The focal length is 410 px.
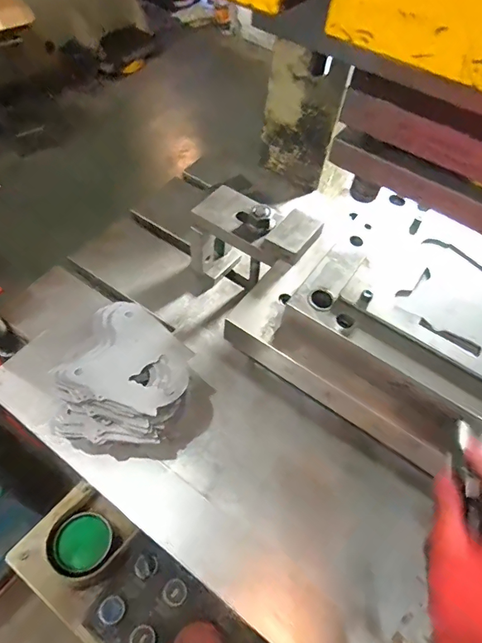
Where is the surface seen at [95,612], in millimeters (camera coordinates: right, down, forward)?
(-176, 352, 502)

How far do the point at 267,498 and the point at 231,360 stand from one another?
202 mm

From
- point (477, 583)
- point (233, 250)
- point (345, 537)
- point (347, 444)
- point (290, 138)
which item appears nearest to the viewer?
point (477, 583)

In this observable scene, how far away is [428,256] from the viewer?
0.515 meters

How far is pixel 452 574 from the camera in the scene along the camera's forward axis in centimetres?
29.0

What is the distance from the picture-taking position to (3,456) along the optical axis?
1189mm

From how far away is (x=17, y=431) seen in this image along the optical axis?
1200 mm

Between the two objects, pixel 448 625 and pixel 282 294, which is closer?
pixel 448 625

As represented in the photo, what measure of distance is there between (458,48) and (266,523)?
0.527m

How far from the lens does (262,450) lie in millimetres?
575

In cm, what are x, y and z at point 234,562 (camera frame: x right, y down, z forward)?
(-0.9, 29.4, 50.6)

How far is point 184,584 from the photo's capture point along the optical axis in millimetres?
534

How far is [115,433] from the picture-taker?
49.3cm

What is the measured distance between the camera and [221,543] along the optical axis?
0.515 meters

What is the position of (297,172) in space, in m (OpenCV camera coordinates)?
(0.116, -0.309, 0.861)

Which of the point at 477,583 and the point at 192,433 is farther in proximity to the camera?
the point at 192,433

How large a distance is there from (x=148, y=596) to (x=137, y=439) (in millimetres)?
208

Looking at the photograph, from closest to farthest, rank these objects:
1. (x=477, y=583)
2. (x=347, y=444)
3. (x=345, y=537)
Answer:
(x=477, y=583)
(x=345, y=537)
(x=347, y=444)

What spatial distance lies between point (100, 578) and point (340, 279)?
480mm

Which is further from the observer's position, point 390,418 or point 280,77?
point 280,77

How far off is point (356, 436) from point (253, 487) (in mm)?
170

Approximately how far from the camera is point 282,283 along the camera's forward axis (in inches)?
21.34

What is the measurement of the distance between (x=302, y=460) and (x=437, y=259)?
0.319m
